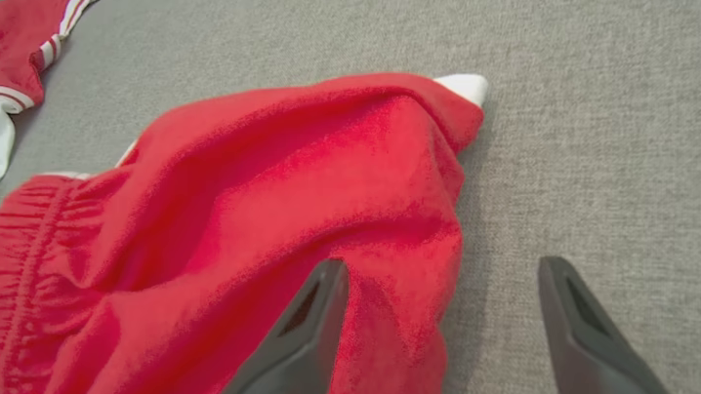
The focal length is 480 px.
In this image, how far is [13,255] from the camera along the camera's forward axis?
137 millimetres

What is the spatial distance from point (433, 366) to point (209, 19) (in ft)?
0.824

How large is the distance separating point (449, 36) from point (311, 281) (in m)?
0.119

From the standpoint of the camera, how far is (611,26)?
5.58 inches

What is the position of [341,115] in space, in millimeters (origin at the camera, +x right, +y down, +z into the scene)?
(-2, -21, 129)

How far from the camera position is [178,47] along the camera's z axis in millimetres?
293

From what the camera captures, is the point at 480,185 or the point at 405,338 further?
the point at 480,185

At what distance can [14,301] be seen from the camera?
13.4cm

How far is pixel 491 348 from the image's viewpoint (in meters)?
0.117

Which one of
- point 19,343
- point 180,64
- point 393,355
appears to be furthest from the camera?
point 180,64

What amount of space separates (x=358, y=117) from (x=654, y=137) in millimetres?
79

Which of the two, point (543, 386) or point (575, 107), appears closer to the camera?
point (543, 386)

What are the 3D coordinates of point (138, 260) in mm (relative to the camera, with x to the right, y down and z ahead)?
(-56, 17, 135)

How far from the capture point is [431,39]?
0.182 meters

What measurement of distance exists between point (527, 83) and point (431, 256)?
0.071m

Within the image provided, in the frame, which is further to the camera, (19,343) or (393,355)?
(19,343)

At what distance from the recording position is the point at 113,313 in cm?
13.0

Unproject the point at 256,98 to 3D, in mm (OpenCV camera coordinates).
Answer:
(-24, -25, 133)

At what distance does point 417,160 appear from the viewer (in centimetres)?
11.6

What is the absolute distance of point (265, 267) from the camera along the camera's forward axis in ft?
0.388

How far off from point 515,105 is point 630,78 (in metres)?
0.033

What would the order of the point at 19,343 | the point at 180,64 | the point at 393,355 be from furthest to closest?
the point at 180,64
the point at 19,343
the point at 393,355

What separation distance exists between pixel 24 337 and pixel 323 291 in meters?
0.090
